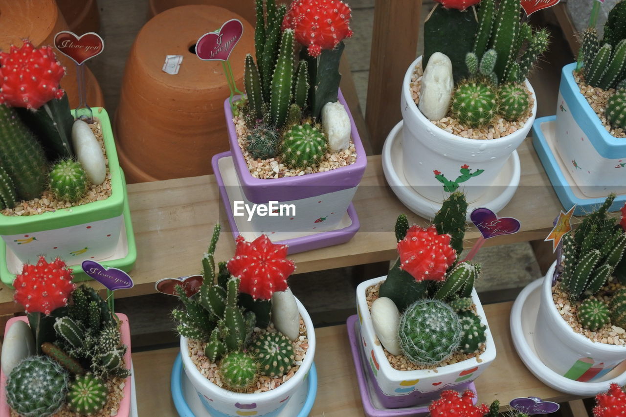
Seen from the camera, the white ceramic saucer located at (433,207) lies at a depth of 84 centimetres.
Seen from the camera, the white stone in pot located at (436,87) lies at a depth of 78 centimetres.
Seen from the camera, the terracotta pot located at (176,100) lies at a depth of 93 centimetres.
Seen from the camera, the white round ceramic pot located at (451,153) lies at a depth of 79 centimetres.
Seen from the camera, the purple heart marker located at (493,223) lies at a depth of 74 centimetres.
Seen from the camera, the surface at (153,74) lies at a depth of 93 centimetres.
